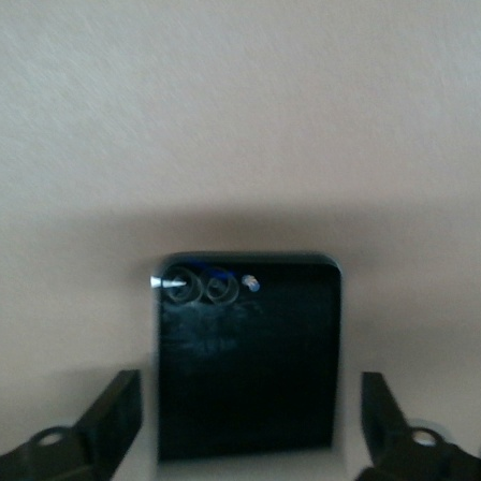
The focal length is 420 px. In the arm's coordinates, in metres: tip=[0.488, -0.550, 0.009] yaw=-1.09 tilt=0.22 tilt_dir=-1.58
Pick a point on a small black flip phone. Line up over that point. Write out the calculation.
Small black flip phone: pixel (248, 358)
Going straight down, the gripper lands at: (251, 385)
Offset right in the image: about -0.002 m
Offset up in the image: about 0.016 m
Image right, in the arm's axes = (cos(yaw), sin(yaw)) = (cos(-1.09), sin(-1.09)) = (0.462, -0.887)
Image up, in the arm's axes = (-sin(yaw), cos(yaw)) = (0.887, 0.462)
Move = offset right * image right + offset up * image up = -0.002 * (0.462, -0.887) + 0.016 * (0.887, 0.462) = (0.013, 0.009) m
New position = tip + move = (0.488, -0.550) + (0.013, 0.009) = (0.501, -0.541) m
Length of the move = sqrt(0.013^2 + 0.009^2) = 0.016 m
Lined up to begin with (within 0.02 m)? 0.016 < 0.02, so yes
